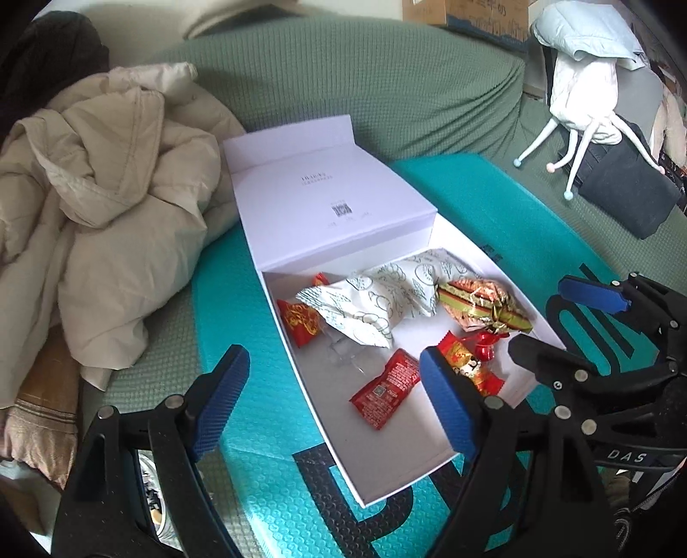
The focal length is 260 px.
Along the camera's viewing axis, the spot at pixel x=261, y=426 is 202 millimeters out.
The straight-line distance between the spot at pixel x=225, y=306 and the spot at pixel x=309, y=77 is 389 millimeters.
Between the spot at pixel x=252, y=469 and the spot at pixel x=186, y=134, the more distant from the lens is the spot at pixel x=186, y=134.
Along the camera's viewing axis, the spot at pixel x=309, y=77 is 356 millimeters out.
